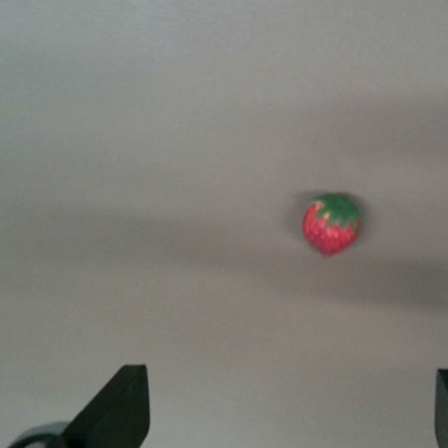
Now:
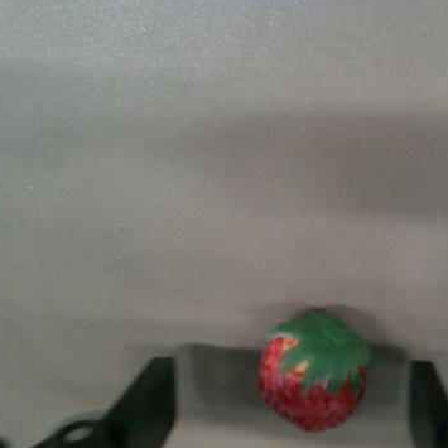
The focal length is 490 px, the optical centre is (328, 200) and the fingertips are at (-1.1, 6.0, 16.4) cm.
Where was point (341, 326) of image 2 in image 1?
[346, 199]
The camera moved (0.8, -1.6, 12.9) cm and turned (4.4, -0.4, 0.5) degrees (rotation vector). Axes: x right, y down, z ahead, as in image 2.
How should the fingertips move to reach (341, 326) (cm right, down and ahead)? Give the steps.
Match in image 1: (346, 199)
Lens distortion: small
Without the rotation = (346, 199) rotated by (-4.4, 0.4, -0.5) degrees = (350, 237)
Disparity in y = 237 - 326 = -89 px
Pixels from centre = 237 - 200 = 37 px
Depth = (focal length · move down - pixels from centre · move ahead) / disparity = (490 · (-1.6) - 37 · 12.9) / (-89) = (-784 - 477.3) / (-89) = -1261.3 / (-89) = 14.2 cm
Right of the camera = (x - centre x) · depth / focal length = (341 - 328) · 14.2 / 490 = 0.4 cm
Down from the camera = (y - centre y) · depth / focal length = (326 - 200) · 14.2 / 490 = 3.7 cm
From the fingertips = (right, down, depth) - fingertips = (0.4, 3.7, 14.2) - (-1.1, 6.0, 16.4) = (1.5, -2.3, -2.2) cm
Between the fingers? no
